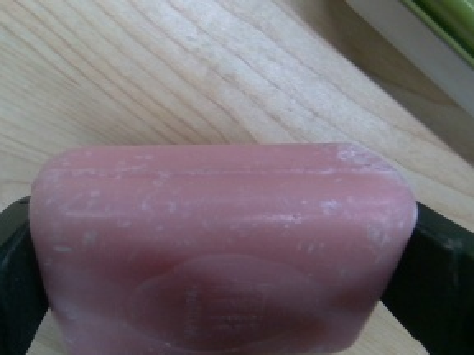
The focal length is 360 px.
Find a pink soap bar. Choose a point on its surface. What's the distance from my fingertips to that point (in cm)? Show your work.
Where the fingertips would meet: pixel (218, 217), depth ≈ 11.2 cm
Pink soap bar: pixel (218, 248), depth ≈ 6.3 cm
Ahead = object depth − fingertip depth = 6.3 − 11.2 = -4.9 cm
Right of the fingertips ≈ -0.4 cm
Down from the fingertips ≈ 0.3 cm
Total distance = √(ahead² + right² + down²) = √((-4.9)² + (-0.4)² + 0.3²) = 4.9 cm
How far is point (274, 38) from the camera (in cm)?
11.3
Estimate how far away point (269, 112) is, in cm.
11.8
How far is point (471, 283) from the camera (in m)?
0.061
